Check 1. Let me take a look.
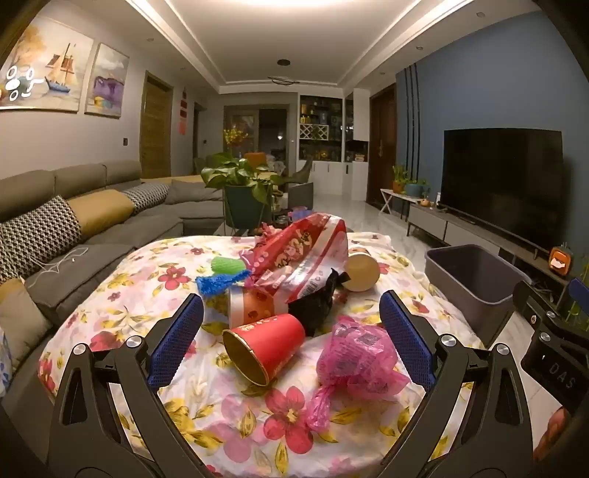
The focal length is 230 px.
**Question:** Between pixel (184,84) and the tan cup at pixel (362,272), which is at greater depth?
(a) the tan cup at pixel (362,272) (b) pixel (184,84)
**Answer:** (b)

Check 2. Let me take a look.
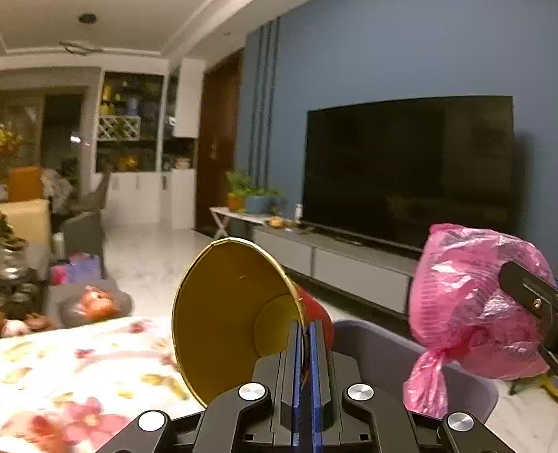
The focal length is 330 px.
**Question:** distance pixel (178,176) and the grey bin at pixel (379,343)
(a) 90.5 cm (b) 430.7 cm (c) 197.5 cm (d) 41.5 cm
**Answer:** (b)

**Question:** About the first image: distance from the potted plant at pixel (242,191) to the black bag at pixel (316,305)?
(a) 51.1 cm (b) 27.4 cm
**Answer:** (a)

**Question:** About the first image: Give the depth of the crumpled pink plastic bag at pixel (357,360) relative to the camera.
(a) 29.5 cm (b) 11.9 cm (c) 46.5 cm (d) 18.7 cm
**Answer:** (d)

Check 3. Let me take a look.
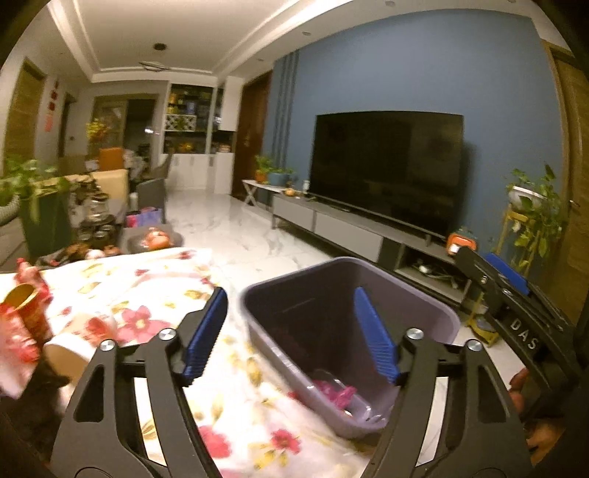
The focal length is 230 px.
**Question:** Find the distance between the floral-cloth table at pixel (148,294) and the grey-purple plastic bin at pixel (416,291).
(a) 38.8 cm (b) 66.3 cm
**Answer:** (a)

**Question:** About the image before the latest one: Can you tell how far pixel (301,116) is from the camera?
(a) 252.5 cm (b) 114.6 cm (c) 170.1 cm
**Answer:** (a)

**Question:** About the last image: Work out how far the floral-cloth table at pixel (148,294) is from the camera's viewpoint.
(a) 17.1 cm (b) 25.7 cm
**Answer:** (b)

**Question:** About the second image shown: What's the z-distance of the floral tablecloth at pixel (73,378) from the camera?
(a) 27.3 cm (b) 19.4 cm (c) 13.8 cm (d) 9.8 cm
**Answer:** (a)

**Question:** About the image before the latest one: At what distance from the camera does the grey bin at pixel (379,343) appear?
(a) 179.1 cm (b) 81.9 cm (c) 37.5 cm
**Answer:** (c)

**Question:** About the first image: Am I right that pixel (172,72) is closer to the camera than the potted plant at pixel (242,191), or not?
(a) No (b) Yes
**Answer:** (a)

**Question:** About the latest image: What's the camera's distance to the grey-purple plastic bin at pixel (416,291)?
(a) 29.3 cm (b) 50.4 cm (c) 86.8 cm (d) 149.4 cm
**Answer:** (a)

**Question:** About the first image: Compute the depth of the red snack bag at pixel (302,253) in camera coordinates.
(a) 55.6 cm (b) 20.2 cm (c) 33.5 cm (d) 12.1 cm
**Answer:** (c)

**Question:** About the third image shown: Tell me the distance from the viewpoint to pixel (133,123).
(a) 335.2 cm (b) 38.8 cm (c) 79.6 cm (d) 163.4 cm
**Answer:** (a)

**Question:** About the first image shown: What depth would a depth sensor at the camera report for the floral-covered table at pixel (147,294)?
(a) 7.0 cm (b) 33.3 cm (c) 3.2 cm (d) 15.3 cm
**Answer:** (b)

